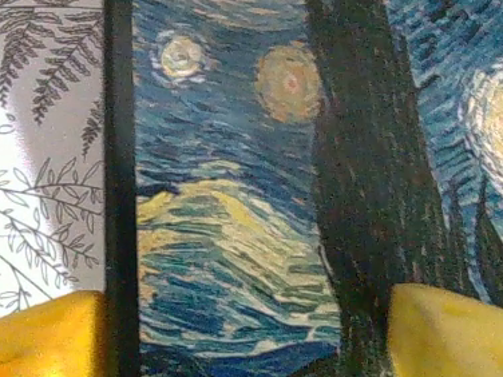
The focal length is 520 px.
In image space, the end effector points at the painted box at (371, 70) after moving up.
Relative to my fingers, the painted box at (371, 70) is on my right.
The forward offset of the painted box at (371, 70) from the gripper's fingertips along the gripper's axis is thirty-two millimetres.
